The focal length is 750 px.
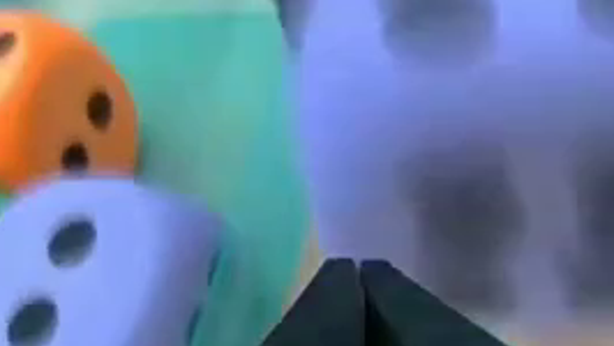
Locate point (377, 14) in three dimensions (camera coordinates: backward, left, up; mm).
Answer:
(-108, -10, 23)

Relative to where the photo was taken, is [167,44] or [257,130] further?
[167,44]

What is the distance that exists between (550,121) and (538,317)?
3.0 cm

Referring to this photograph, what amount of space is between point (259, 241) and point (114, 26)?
0.582ft

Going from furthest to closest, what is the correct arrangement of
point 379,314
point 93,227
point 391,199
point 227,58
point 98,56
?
point 227,58
point 98,56
point 93,227
point 391,199
point 379,314

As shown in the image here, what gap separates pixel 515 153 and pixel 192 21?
0.308 meters

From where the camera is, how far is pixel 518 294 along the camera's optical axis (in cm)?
11.0

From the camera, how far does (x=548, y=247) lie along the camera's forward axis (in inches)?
4.21

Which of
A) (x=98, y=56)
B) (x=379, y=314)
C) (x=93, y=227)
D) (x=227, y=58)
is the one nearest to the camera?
(x=379, y=314)

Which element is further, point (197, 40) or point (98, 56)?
point (197, 40)

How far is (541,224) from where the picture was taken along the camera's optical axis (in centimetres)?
10.6

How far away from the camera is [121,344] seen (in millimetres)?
204

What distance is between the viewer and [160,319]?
21.3cm

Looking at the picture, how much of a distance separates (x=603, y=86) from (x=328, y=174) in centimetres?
4.0

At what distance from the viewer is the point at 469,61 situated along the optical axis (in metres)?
0.103

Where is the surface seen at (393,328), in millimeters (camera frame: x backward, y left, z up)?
(-84, -10, -17)

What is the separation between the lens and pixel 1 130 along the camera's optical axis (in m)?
0.270

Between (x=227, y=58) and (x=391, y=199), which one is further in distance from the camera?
(x=227, y=58)

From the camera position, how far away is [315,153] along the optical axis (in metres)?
0.111

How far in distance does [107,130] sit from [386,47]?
0.769 feet

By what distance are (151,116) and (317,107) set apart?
26.0cm

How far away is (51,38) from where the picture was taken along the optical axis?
0.294m

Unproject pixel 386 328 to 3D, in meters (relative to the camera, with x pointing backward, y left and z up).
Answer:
(-0.086, -0.009, -0.018)
